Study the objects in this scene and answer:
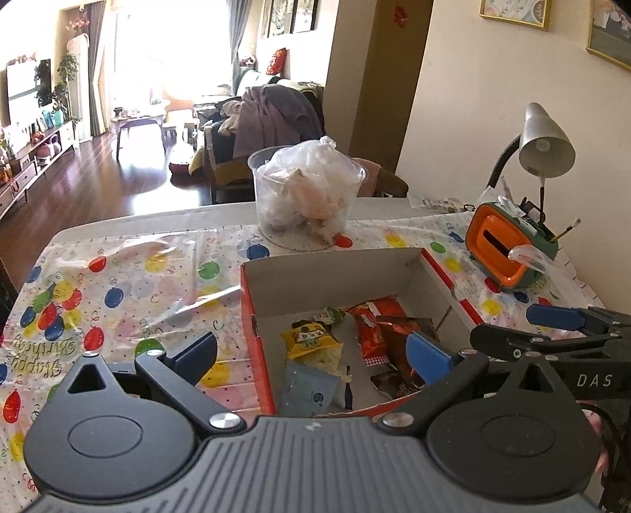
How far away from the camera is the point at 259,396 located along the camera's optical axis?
309 mm

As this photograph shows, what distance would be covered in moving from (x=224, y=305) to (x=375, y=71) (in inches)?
88.35

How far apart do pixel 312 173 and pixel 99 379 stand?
0.459 metres

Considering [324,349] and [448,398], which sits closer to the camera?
[448,398]

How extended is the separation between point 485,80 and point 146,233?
115.1 centimetres

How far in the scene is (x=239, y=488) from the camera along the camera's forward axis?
1.56 inches

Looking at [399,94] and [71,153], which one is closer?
[399,94]

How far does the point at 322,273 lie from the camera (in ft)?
1.376

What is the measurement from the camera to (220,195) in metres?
2.121

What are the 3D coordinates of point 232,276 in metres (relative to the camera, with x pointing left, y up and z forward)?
(0.138, -0.022, 0.497)

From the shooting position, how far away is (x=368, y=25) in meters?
1.638

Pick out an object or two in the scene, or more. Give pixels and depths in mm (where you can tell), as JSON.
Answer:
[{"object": "light blue pack", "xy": [310, 391], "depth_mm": 306}, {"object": "grey lamp", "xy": [546, 142], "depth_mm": 452}, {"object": "clear tub", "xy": [306, 197]}, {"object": "yellow pack", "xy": [310, 339], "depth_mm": 325}, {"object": "red cardboard box", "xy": [442, 276], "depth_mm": 403}]

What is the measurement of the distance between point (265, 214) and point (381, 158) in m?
2.210

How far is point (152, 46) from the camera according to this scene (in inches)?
117.27

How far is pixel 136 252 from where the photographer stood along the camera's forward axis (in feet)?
1.651

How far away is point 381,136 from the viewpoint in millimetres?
2351

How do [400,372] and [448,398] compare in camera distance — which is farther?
[400,372]

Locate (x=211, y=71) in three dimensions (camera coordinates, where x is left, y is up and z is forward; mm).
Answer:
(1514, 2890, 3592)
